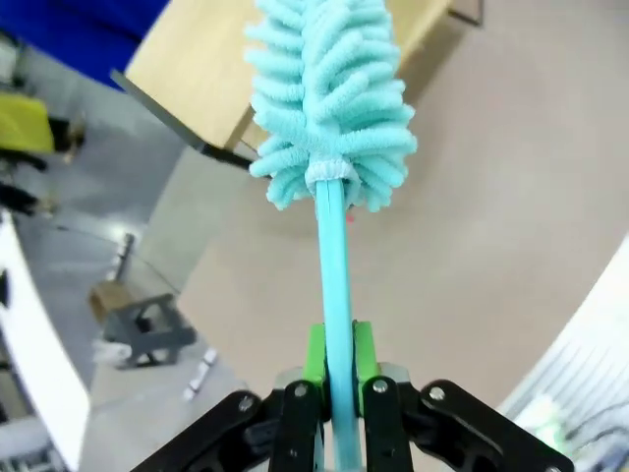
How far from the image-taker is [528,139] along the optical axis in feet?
1.56

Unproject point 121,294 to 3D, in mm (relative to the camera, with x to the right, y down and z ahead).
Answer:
(-1294, 346, 2088)

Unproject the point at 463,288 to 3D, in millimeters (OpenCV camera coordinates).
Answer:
(221, 71, 512)

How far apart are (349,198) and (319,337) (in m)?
0.05

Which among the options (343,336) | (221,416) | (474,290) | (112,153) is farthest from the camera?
(112,153)

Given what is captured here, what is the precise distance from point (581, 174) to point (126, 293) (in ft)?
7.94

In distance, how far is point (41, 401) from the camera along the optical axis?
1151 millimetres

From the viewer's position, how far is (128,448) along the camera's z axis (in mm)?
2215

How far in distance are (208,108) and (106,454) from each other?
134.06 inches

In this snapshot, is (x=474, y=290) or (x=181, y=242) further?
(x=181, y=242)

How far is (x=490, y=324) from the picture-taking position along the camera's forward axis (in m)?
0.49

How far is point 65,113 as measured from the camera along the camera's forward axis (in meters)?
2.68

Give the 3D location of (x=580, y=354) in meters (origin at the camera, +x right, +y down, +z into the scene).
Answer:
(0.510, 0.219, 0.538)

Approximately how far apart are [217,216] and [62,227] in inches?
73.78

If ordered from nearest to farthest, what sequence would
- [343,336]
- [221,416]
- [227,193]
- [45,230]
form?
[221,416] < [343,336] < [227,193] < [45,230]

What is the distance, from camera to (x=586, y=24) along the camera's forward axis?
41.8 centimetres

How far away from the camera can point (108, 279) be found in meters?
2.21

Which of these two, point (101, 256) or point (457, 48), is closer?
point (457, 48)

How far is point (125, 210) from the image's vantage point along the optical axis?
7.148ft

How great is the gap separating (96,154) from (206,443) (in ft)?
9.63

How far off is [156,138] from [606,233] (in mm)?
2307

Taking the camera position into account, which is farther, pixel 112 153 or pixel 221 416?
pixel 112 153

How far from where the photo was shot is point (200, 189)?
1.90m
